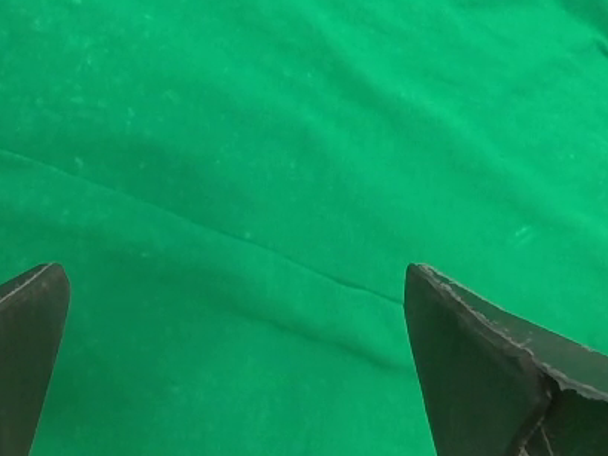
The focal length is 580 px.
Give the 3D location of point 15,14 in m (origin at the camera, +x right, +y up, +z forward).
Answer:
(-0.105, 0.077, 0.197)

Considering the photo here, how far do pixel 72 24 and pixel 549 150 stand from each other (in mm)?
252

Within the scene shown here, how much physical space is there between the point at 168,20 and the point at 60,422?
154 mm

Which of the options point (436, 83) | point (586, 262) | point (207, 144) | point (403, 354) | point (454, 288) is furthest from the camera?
point (586, 262)

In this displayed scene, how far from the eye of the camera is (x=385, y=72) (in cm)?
27.5

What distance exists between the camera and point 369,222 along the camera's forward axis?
25.8cm

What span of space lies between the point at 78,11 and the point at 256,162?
0.296 feet

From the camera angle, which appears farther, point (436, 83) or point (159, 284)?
point (436, 83)

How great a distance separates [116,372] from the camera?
0.653 ft

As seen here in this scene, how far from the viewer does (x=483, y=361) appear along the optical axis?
10.1 cm

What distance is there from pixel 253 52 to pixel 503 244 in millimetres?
155

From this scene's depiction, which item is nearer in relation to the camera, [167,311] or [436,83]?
[167,311]

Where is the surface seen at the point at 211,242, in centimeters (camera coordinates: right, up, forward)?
(-3.6, -0.5, 22.2)

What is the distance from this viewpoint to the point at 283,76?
247mm

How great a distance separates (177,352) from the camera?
210mm

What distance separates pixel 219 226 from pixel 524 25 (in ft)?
0.724

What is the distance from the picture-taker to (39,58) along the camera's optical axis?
7.85 inches

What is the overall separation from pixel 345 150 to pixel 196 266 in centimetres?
8.6

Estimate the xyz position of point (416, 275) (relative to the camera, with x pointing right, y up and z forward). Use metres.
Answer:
(0.027, -0.011, 0.141)

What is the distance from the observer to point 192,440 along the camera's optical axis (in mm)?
208

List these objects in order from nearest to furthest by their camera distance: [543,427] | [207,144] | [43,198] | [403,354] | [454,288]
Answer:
[543,427], [454,288], [43,198], [207,144], [403,354]

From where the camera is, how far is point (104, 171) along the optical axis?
0.675 feet

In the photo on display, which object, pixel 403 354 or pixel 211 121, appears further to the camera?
pixel 403 354
